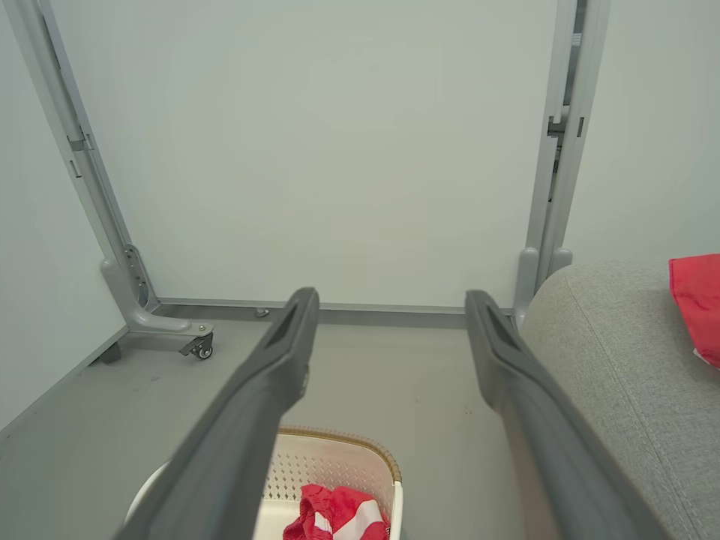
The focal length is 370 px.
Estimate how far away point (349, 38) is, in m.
0.63
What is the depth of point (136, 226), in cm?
85.2
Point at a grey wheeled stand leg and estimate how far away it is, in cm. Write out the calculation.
Position in the image: (147, 323)
Endpoints: (108, 287), (211, 353)
Size in pixels = sqrt((211 - 108)**2 + (353 - 287)**2) = 122 px
Actual size ~ 26.0 cm
Distance from the camera = focal length * actual size / size in pixels = 370 * 26.0 / 122 = 78.9 cm
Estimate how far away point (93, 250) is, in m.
0.74
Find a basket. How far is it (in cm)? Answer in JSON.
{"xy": [327, 458], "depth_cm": 48.9}
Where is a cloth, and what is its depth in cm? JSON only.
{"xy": [340, 516], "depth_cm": 45.7}
